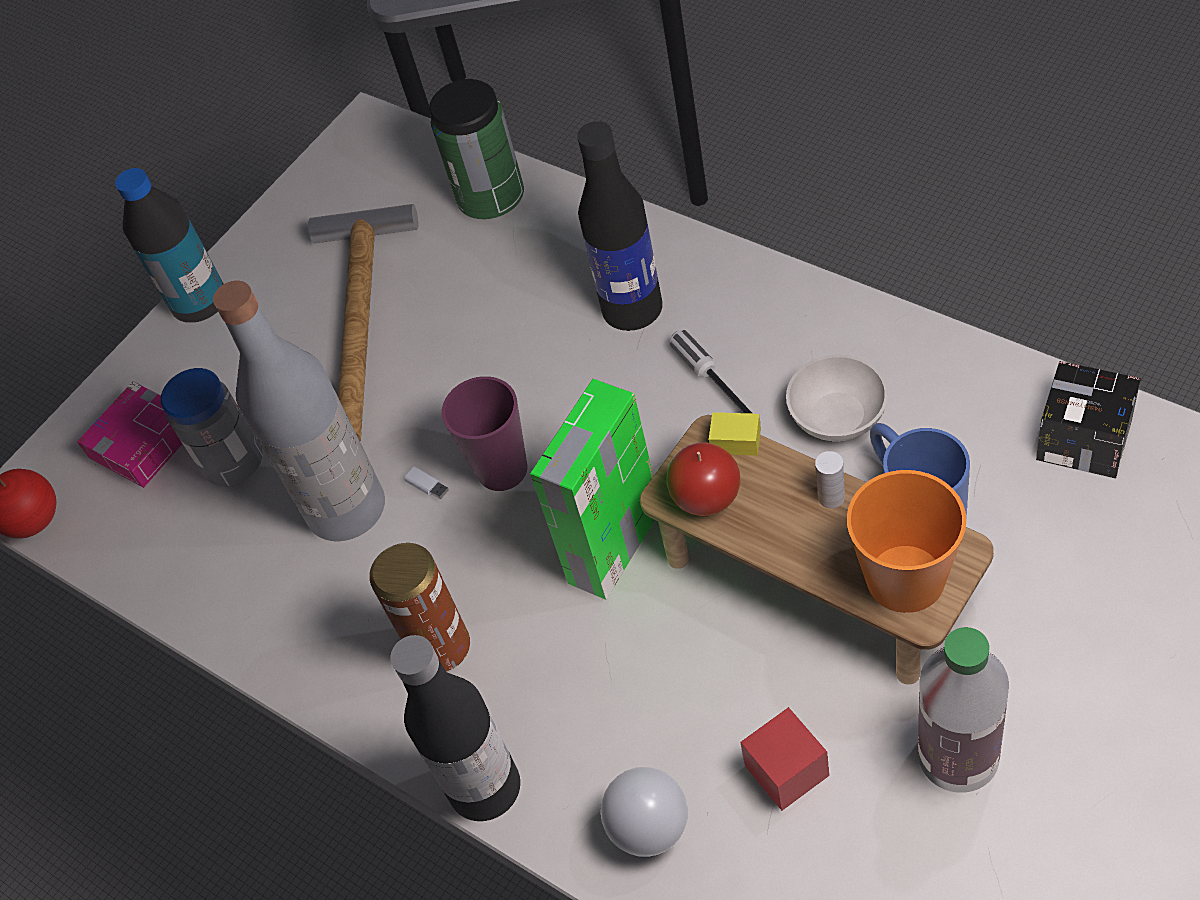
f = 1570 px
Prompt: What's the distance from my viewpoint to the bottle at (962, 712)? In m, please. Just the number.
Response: 1.10

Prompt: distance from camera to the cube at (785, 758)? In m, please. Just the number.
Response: 1.19

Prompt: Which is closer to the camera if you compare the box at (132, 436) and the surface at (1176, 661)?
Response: surface at (1176, 661)

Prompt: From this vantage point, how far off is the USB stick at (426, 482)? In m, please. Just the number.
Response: 1.43

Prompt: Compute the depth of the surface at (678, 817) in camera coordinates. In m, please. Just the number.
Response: 1.18

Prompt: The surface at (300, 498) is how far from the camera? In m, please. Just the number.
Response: 1.37

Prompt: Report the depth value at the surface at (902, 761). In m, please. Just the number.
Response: 1.22

